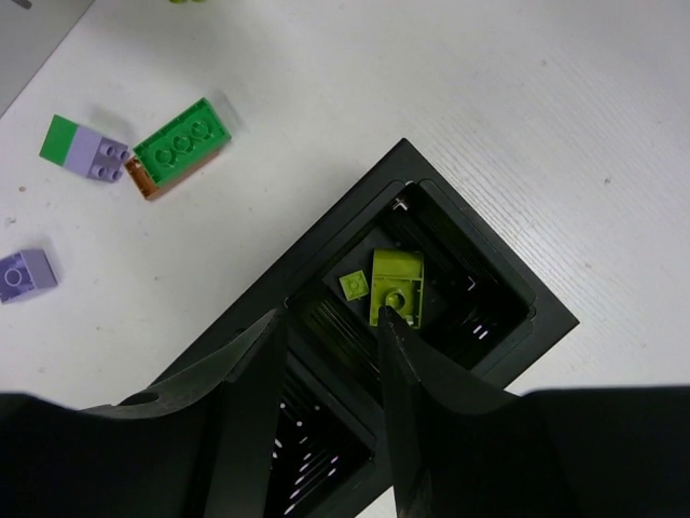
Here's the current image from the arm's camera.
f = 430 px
- How far left/right must the TCP travel to sit in line with the black container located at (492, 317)?
- Right: 0.076 metres.
- I want to know how far the black container is from the camera.
- Approximately 0.206 metres.
